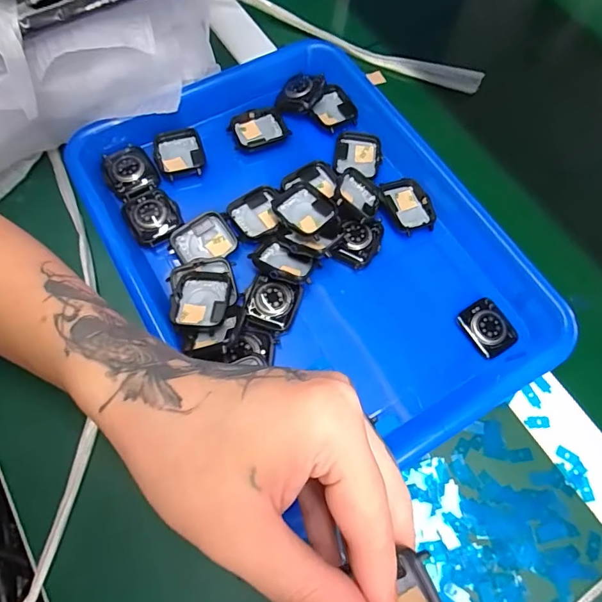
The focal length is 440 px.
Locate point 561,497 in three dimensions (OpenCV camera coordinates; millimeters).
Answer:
(165, 124, 281)

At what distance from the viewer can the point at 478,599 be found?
258mm

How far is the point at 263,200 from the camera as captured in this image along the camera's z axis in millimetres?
350

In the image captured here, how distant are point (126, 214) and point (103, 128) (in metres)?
0.07

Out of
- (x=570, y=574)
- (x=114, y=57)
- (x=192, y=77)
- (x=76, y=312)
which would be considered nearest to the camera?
(x=76, y=312)

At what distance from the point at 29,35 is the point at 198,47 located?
133 mm

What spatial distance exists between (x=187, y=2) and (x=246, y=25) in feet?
0.47

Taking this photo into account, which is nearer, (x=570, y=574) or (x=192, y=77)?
(x=570, y=574)

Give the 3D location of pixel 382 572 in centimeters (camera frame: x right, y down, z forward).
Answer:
(2.7, 8.9, 14.6)

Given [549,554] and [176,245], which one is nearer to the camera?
[549,554]

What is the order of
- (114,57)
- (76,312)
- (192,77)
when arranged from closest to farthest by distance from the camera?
(76,312) → (114,57) → (192,77)

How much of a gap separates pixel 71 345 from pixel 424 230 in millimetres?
261

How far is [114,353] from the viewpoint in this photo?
175mm

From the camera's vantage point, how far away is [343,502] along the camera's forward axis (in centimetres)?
14.3

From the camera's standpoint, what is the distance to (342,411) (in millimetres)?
144

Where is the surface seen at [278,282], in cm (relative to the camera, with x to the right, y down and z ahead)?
(-1.6, -1.3, 31.6)

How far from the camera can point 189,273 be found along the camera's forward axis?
12.34 inches

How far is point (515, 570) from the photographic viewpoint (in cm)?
26.6

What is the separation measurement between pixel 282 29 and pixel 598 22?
14.33 inches

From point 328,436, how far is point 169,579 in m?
0.21

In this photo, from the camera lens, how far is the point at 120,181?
0.35 meters

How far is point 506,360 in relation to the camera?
0.31 meters

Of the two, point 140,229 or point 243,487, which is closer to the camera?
point 243,487
